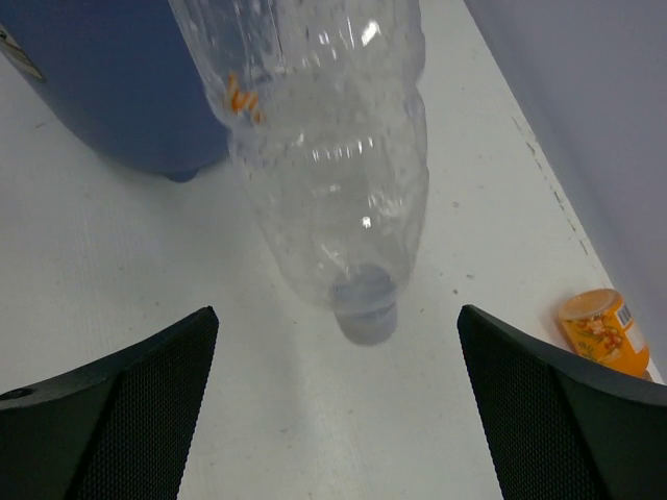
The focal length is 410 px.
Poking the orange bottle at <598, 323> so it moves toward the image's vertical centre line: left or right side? right
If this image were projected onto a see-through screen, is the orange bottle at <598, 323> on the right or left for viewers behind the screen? left
